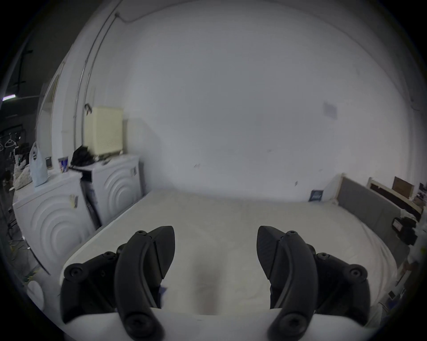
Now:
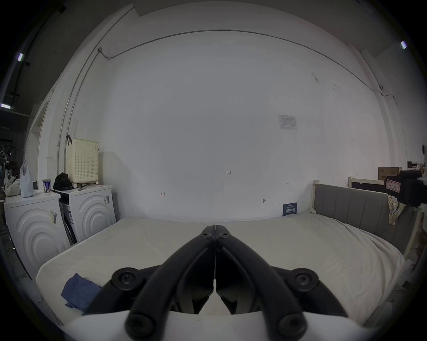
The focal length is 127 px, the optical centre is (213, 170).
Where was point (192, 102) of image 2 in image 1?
[235, 70]
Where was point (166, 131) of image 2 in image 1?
[205, 99]
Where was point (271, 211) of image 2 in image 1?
[299, 195]
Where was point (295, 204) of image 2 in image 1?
[322, 191]
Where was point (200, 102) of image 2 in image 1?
[244, 71]
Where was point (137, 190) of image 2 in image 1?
[167, 160]
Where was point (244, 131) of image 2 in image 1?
[289, 110]
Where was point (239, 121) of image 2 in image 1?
[285, 99]
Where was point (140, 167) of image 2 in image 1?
[172, 136]
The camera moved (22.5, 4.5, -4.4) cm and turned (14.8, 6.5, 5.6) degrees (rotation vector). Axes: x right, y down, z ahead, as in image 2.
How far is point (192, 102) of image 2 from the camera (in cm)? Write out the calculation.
In image 1: (235, 70)
Lens distortion: too large to triangulate
Estimated depth ≈ 116.6 cm
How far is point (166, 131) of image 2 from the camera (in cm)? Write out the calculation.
In image 1: (205, 99)
Lens distortion: too large to triangulate
Estimated depth ≈ 117.5 cm
